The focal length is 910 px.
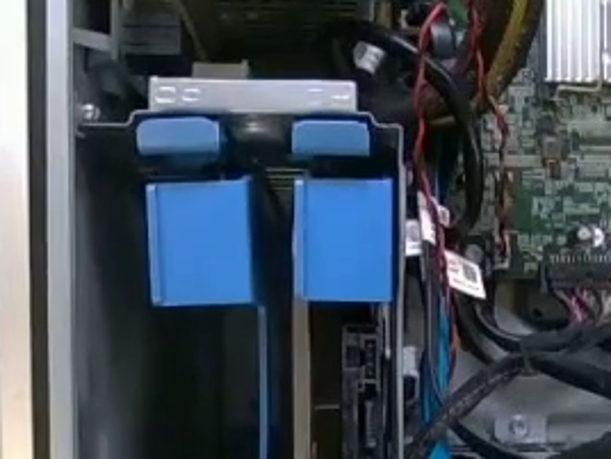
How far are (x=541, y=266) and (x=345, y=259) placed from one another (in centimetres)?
15.4

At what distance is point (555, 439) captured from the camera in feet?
1.096

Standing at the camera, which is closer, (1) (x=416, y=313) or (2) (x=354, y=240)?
(2) (x=354, y=240)

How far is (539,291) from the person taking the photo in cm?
33.2

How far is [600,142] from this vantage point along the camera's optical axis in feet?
1.101

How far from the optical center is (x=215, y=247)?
19.7 cm

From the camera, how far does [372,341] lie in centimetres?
19.8

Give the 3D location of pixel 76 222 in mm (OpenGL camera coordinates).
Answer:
(-46, 1, -191)

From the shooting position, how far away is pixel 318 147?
19.6cm

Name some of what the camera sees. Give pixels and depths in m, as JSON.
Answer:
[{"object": "empty blue carrier", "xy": [201, 240], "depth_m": 0.197}, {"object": "disk", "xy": [349, 421], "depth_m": 0.197}]

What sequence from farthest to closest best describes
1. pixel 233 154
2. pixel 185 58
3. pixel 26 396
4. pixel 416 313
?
1. pixel 26 396
2. pixel 416 313
3. pixel 185 58
4. pixel 233 154

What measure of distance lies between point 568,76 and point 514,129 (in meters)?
0.027

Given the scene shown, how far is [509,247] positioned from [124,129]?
0.573 feet

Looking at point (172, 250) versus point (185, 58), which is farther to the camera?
point (185, 58)

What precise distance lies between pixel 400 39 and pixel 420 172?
41mm

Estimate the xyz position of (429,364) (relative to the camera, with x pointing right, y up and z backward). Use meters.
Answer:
(0.036, -0.038, -0.255)

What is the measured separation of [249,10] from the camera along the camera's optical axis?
30.3cm

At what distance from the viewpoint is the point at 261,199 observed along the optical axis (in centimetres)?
20.7
